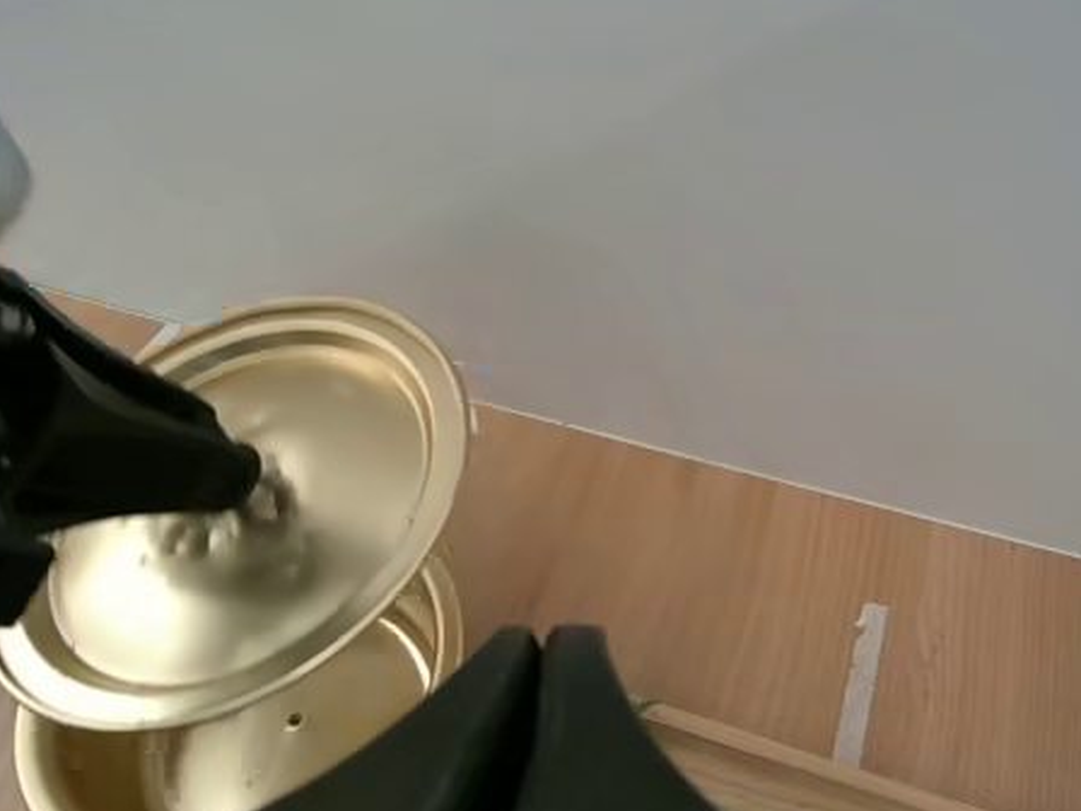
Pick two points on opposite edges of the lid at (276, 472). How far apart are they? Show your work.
True size ≈ 16.4 cm
Opposite edges: (124, 728), (376, 307)
Size in pixels = √((376 − 124)² + (728 − 307)²) = 491 px
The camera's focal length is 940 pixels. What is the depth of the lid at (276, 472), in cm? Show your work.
Distance = focal length × true size ÷ size in pixels = 940 × 16.4 ÷ 491 = 31.4 cm
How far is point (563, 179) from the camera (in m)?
0.390
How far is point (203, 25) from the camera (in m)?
0.388
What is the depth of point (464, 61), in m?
0.360
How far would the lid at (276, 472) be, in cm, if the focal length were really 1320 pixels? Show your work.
Distance = focal length × true size ÷ size in pixels = 1320 × 16.4 ÷ 491 = 44.1 cm
